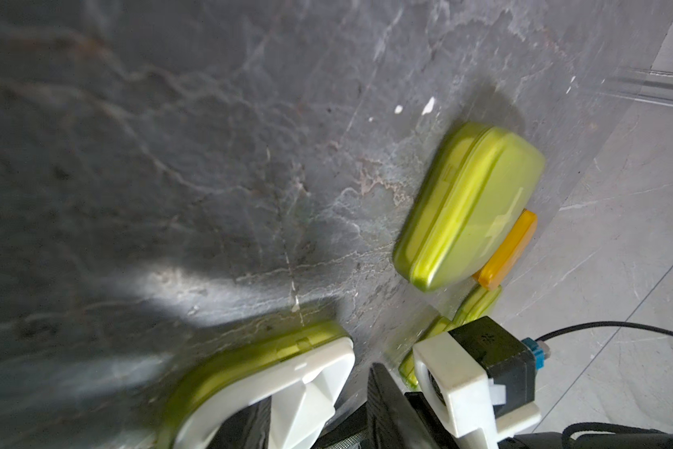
### Should the end effector go left or right so it's aligned with the small orange box seen at column 498, row 267? Reply in plain English.
From the hand's current position, the small orange box seen at column 498, row 267 is to the right.

### How far in the gripper's pointing direction does the small orange box seen at column 498, row 267 lie beyond the fingertips, in inches? Reply in plain English.
The small orange box seen at column 498, row 267 lies ahead of the gripper tips, along the gripper axis, by 5.0 inches.

### Relative to the gripper, how far over to the left or right is the yellow-green lid seen at column 487, row 166, in inches? Reply in plain English.
Measured left/right from the fingertips, the yellow-green lid seen at column 487, row 166 sits 2.4 inches right.

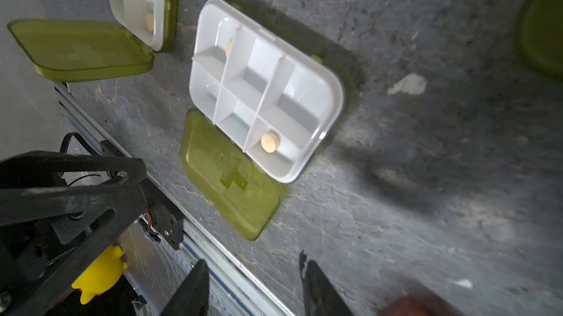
### Should the end effector go left or right so it's aligned with the green lid seen at column 245, row 194? Reply in plain English.
From the hand's current position, the green lid seen at column 245, row 194 is to the left.

### How far in the gripper's pointing direction does the white tray seen at column 292, row 108 lie beyond the fingertips, in inches? Reply in plain English.
The white tray seen at column 292, row 108 lies ahead of the gripper tips, along the gripper axis, by 2.3 inches.

### Relative to the gripper, how far over to the left or right is the white tray seen at column 292, row 108, in inches? Reply in plain English.
Measured left/right from the fingertips, the white tray seen at column 292, row 108 sits 0.7 inches right.

